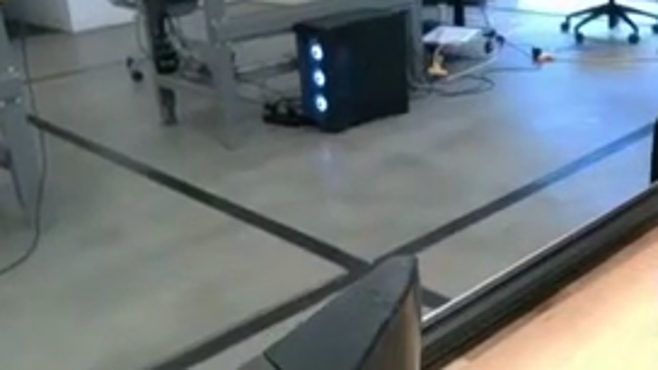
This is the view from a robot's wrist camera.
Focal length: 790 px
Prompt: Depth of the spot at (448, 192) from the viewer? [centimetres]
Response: 280

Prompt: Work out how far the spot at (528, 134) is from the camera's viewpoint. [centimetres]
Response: 327

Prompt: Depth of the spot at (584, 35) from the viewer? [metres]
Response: 4.96

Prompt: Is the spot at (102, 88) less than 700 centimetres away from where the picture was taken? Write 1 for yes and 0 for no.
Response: 1

